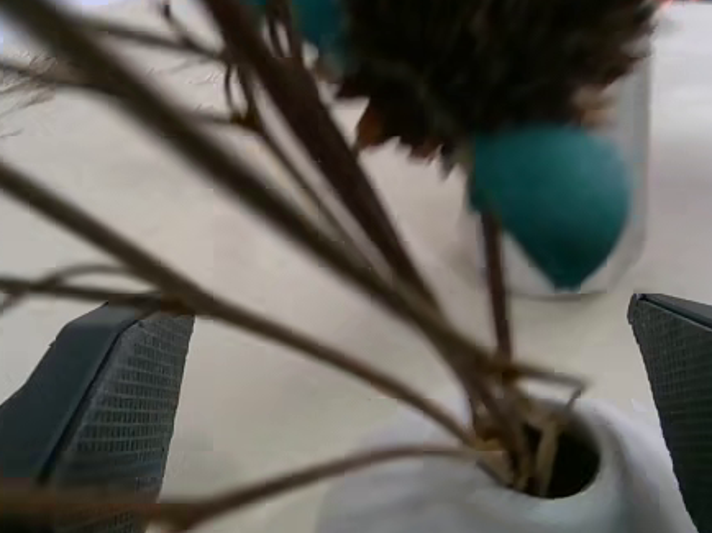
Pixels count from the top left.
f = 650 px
Input: Is the spot at pixel (479, 463) less than 0.05 meters out from the lens? (yes/no)
Output: No.
Input: Depth of the spot at pixel (155, 402) from the viewer? Round it.
Output: Around 0.08 meters.
Input: The spot at pixel (181, 364) to the spot at pixel (650, 359), how far? Round it.
Output: Around 0.07 meters.
Input: How far from the camera would you say the spot at pixel (552, 471) is? Round it.
Output: Around 0.09 meters.
Input: What's the distance from my viewpoint to the spot at pixel (650, 359)? Round it.
Output: Around 0.10 meters.
